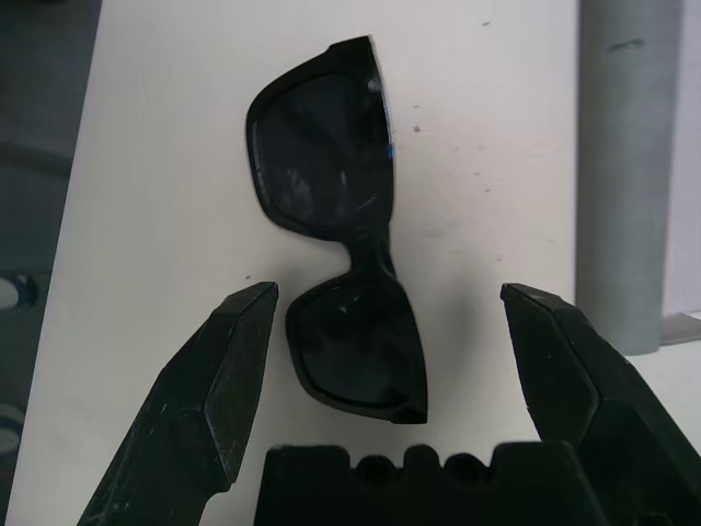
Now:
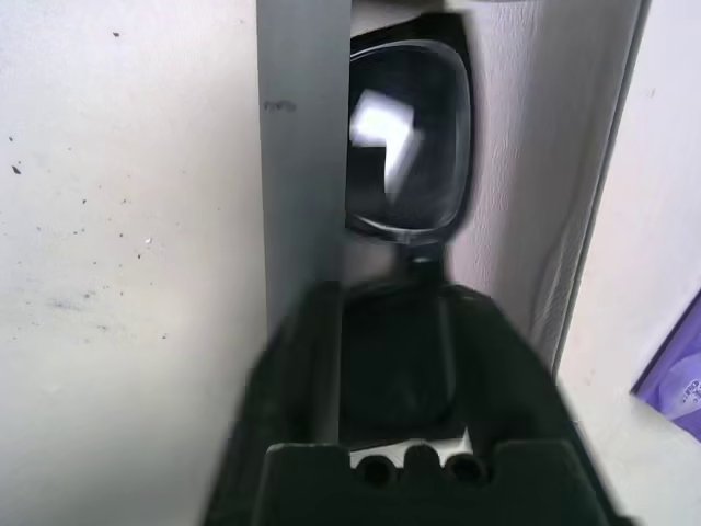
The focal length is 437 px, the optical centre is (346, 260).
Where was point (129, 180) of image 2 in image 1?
[492, 130]
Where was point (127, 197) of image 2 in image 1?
[489, 143]
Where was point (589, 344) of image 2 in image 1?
out of view
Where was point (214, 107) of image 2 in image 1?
[551, 69]
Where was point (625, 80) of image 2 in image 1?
out of view
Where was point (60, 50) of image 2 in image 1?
[459, 40]
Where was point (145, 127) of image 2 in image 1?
[505, 88]
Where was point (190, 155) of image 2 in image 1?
[533, 107]
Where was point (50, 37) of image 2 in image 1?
[455, 32]
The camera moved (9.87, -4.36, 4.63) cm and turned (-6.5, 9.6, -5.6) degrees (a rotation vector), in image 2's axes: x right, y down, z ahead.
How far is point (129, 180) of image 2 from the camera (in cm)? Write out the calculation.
In image 1: (492, 130)
Lens distortion: small
Corrected for the turn = (492, 130) rotated by (6.5, -9.6, 5.6) degrees = (432, 92)
Parallax in x = 432 - 129 = 303 px
Pixels from centre = 432 - 346 = 86 px
Depth = (focal length * move right - pixels from centre * move ahead) / parallax = (437 * 9.87 - 86 * 4.63) / 303 = (4313.19 - 398.18) / 303 = 3915.01 / 303 = 12.9 cm
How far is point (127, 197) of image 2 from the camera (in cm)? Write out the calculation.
In image 1: (489, 143)
Lens distortion: small
Corrected for the turn = (489, 143) rotated by (6.5, -9.6, 5.6) degrees = (428, 105)
Parallax in x = 428 - 127 = 301 px
Pixels from centre = 428 - 346 = 82 px
Depth = (focal length * move right - pixels from centre * move ahead) / parallax = (437 * 9.87 - 82 * 4.63) / 301 = (4313.19 - 379.66) / 301 = 3933.53 / 301 = 13.1 cm
